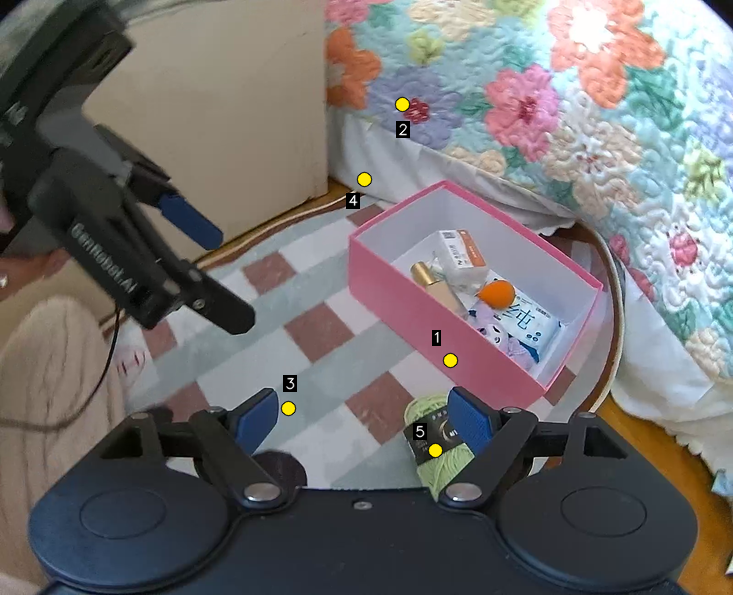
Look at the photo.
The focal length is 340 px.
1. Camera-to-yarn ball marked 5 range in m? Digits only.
0.293
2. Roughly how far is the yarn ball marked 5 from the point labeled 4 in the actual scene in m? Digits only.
0.470
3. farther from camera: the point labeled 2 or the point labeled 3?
point labeled 2
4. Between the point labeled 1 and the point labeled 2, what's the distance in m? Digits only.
0.400
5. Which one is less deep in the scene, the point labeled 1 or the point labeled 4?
point labeled 1
